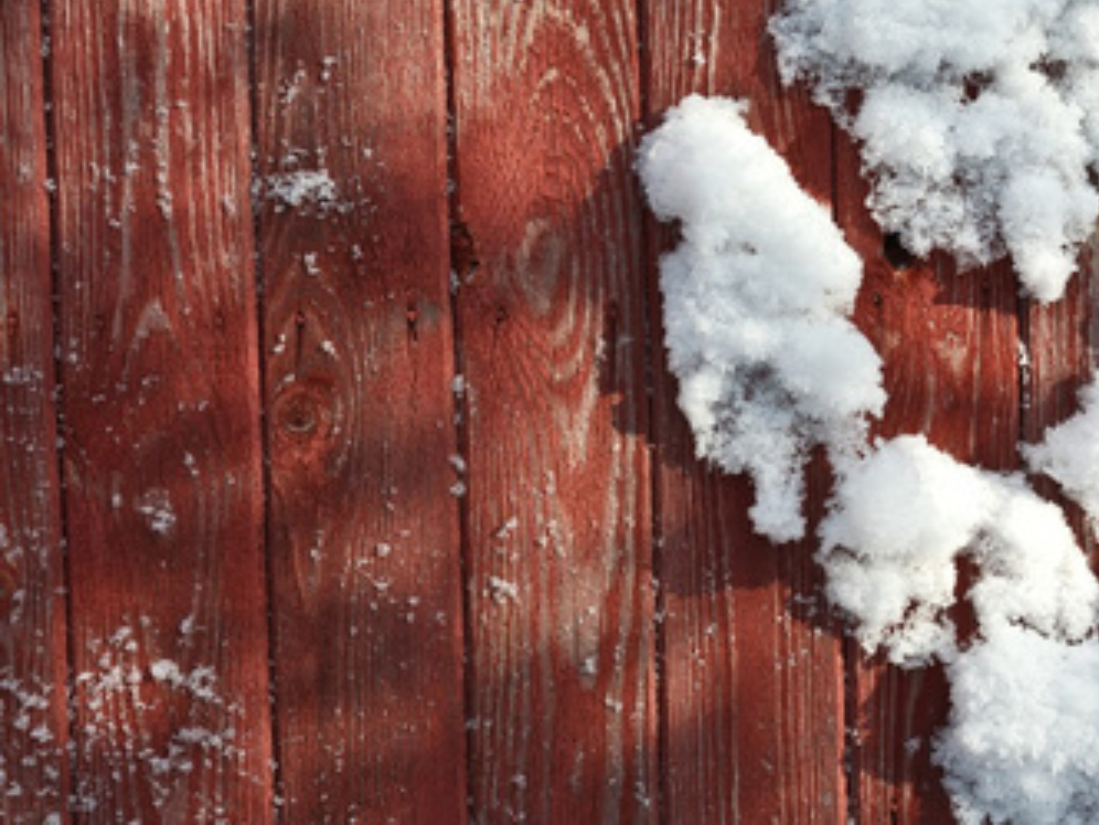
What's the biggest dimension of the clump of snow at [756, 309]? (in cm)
20.0 cm
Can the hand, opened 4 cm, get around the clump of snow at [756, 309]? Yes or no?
no
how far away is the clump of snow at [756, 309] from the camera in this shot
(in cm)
87.5 cm
